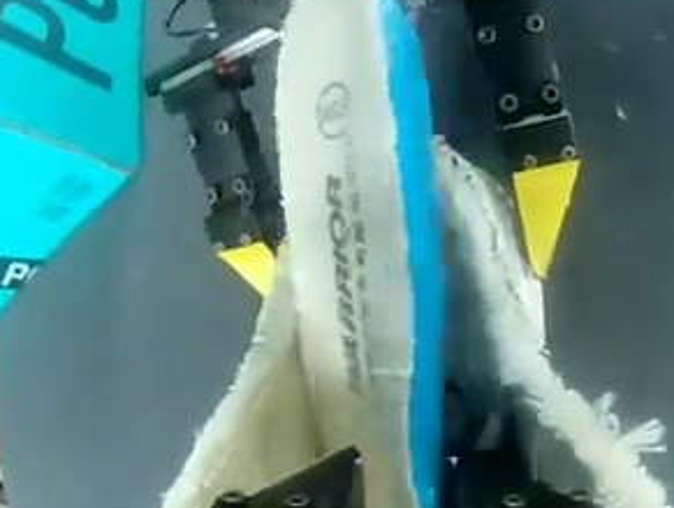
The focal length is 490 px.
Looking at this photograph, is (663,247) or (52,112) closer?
(663,247)

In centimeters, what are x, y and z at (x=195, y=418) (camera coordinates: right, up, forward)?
(-7.1, -7.9, 22.5)

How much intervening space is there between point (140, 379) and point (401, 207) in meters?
0.208

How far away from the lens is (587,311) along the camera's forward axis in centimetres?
14.7

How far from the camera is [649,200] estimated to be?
142 mm

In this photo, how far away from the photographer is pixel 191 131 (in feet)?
0.525

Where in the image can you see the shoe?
(568, 414)

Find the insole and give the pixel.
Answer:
(355, 161)

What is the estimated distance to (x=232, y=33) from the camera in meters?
0.145

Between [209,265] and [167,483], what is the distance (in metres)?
0.118

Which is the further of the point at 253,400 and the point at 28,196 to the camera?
the point at 28,196

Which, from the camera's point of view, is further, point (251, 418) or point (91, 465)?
point (91, 465)

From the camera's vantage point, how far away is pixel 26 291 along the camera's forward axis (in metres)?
0.340

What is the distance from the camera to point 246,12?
0.139 metres

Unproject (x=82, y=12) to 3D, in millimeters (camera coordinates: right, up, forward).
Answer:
(-173, 158, 264)

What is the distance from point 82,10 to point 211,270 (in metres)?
0.204

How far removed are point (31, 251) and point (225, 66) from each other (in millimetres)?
251

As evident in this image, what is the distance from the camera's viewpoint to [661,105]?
0.472 ft

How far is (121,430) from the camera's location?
0.832ft
